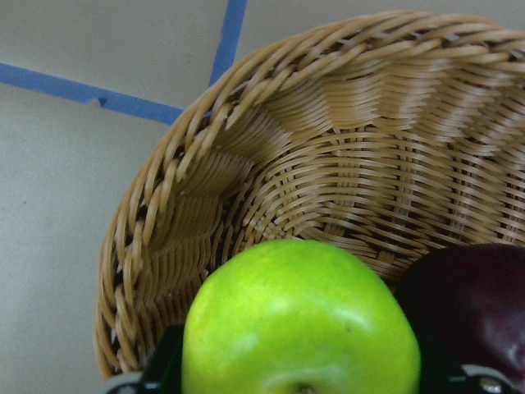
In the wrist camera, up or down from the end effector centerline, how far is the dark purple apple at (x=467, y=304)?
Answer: Relative to where the jaws point in the wrist view, the dark purple apple at (x=467, y=304) is 1.5 centimeters up.
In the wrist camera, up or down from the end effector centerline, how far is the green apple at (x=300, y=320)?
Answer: Relative to where the jaws point in the wrist view, the green apple at (x=300, y=320) is 2.6 centimeters up.
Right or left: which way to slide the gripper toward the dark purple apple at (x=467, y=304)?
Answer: The dark purple apple at (x=467, y=304) is positioned to the gripper's right.
